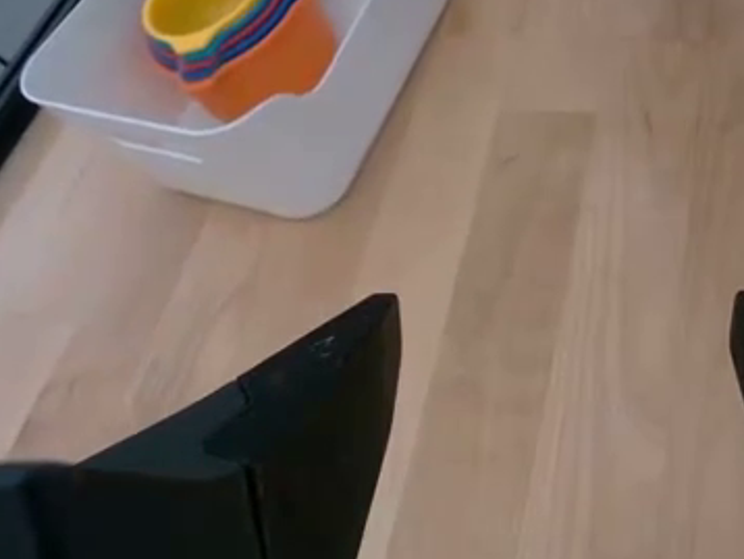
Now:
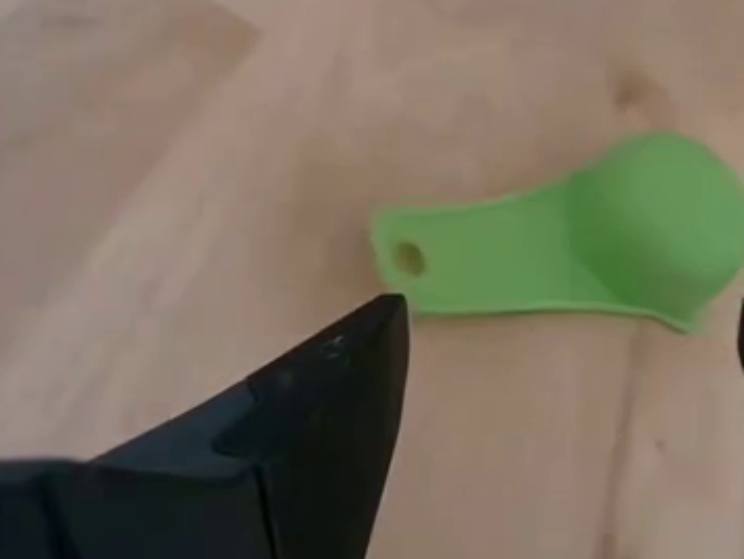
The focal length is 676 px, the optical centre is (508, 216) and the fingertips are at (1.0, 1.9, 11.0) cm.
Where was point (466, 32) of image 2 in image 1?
[716, 42]
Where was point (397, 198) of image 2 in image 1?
[712, 167]
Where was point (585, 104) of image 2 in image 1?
out of view
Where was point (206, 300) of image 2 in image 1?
[632, 265]
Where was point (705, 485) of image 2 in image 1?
out of view
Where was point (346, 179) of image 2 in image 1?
[677, 172]
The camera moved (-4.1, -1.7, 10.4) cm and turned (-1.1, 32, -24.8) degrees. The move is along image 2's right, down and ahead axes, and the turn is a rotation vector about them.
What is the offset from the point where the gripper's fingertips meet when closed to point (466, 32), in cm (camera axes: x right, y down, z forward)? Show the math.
Same point in image 1: (716, 42)
Lens distortion: small
With the camera's turn undone = (716, 42) rotated by (1.1, -32, 24.8) degrees = (396, 55)
Shift in x = 396 - 466 = -70 px
Pixels from centre = 396 - 508 = -112 px
Depth = (focal length * move right - pixels from centre * move ahead) / shift = (676 * (-4.1) - (-112) * 10.4) / (-70) = (-2771.6 - (-1164.8)) / (-70) = -1606.8 / (-70) = 23.0 cm
Right of the camera = (x - centre x) * depth / focal length = (466 - 508) * 23.0 / 676 = -1.4 cm
Down from the camera = (y - centre y) * depth / focal length = (32 - 216) * 23.0 / 676 = -6.3 cm
Offset = (right, down, depth) - fingertips = (-1.4, -6.3, 23.0) - (1.0, 1.9, 11.0) = (-2.4, -8.2, 12.0) cm
Would the fingertips close on that exact spot? no
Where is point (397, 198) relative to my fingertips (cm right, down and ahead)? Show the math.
Same point in image 1: (712, 167)
Lens distortion: small
With the camera's turn undone = (712, 167) rotated by (1.1, -32, 24.8) degrees = (341, 162)
Shift in x = 341 - 397 = -56 px
Pixels from centre = 341 - 508 = -167 px
Depth = (focal length * move right - pixels from centre * move ahead) / shift = (676 * (-4.1) - (-167) * 10.4) / (-56) = (-2771.6 - (-1736.8)) / (-56) = -1034.8 / (-56) = 18.5 cm
Right of the camera = (x - centre x) * depth / focal length = (397 - 508) * 18.5 / 676 = -3.0 cm
Down from the camera = (y - centre y) * depth / focal length = (198 - 216) * 18.5 / 676 = -0.5 cm
Offset = (right, down, depth) - fingertips = (-3.0, -0.5, 18.5) - (1.0, 1.9, 11.0) = (-4.0, -2.4, 7.5) cm
Would the fingertips close on that exact spot? no
